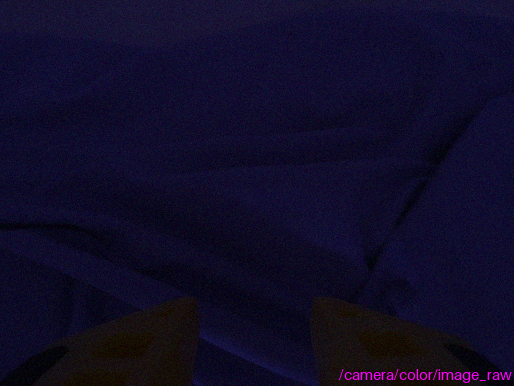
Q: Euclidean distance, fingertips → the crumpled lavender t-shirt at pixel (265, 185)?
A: About 0.083 m straight-line.
